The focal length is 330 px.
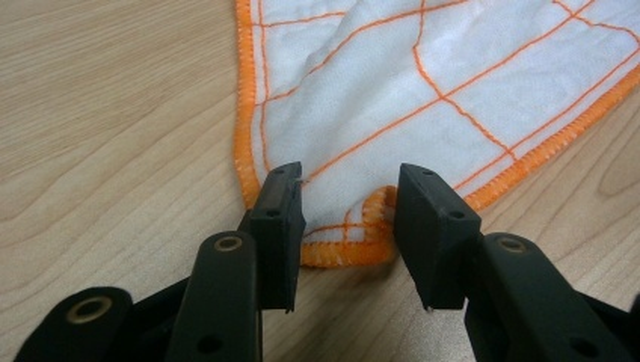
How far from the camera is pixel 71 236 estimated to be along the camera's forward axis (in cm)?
10.9

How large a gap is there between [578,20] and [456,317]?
163 millimetres

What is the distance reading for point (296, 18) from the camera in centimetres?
15.6

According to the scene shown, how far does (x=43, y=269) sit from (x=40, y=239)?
0.011 m

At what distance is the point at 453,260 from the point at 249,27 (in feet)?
0.442

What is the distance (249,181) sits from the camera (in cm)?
11.6

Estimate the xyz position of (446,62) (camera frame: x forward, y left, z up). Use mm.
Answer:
(147, -57, 54)

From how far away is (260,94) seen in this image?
0.448ft

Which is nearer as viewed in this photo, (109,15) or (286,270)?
(286,270)

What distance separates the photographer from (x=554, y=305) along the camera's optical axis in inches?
2.04

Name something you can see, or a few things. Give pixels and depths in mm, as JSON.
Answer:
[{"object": "cloth", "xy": [423, 74], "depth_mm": 143}]

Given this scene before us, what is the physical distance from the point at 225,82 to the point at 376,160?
7.5 centimetres

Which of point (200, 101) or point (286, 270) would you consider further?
point (200, 101)

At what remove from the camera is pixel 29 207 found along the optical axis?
0.370ft

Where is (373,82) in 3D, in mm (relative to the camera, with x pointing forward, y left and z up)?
(138, -23, 42)

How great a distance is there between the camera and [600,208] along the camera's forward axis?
0.119 m

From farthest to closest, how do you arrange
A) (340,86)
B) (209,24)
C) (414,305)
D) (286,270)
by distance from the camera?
(209,24), (340,86), (414,305), (286,270)

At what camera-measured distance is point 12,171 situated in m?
0.118
